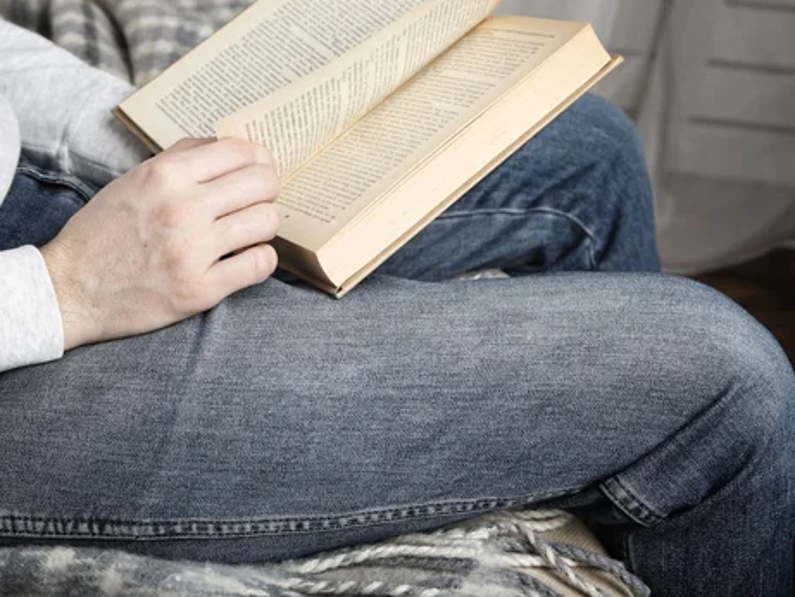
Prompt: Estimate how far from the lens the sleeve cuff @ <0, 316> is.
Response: 72.4 centimetres

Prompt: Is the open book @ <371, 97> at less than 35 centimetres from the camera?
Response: No

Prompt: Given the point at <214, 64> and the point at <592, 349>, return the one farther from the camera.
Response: The point at <214, 64>

